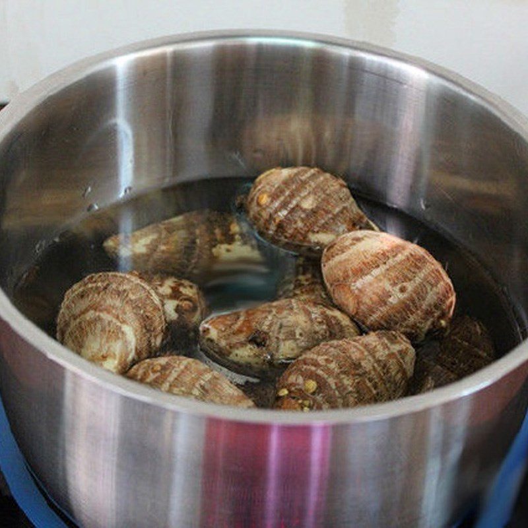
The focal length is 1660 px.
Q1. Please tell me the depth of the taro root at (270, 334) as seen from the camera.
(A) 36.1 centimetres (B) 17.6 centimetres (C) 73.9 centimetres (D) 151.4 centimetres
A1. C

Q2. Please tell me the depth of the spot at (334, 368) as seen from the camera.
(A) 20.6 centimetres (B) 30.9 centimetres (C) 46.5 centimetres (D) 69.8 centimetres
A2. D

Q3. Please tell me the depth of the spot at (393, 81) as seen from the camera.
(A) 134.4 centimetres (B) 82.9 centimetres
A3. B

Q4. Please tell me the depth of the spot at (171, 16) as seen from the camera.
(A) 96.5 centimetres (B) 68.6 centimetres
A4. A

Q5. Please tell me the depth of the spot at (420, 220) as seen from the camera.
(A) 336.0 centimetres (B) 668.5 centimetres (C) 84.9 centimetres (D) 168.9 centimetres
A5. C

